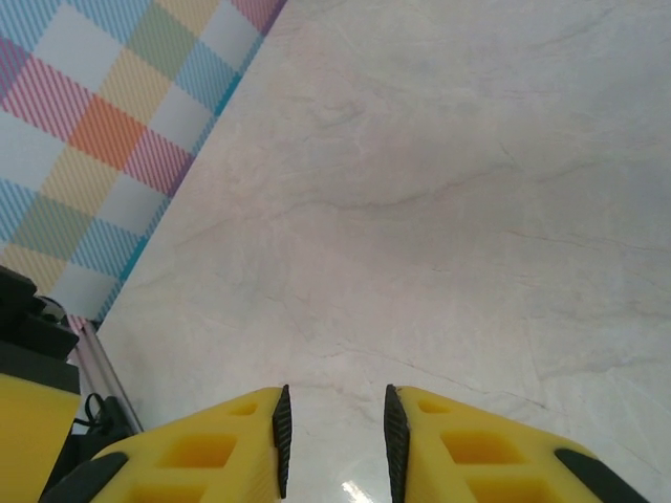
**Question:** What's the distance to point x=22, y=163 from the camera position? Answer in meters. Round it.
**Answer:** 0.60 meters

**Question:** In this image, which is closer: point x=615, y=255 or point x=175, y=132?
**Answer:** point x=615, y=255

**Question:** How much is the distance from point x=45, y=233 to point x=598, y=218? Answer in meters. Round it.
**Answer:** 0.73 meters

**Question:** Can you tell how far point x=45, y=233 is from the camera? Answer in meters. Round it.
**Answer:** 0.64 meters

